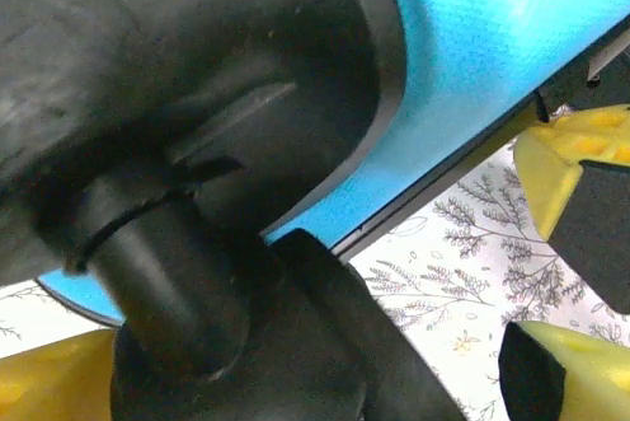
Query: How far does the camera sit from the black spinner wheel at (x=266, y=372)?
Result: 2.5 inches
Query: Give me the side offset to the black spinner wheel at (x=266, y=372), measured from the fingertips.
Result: left 0.3 inches
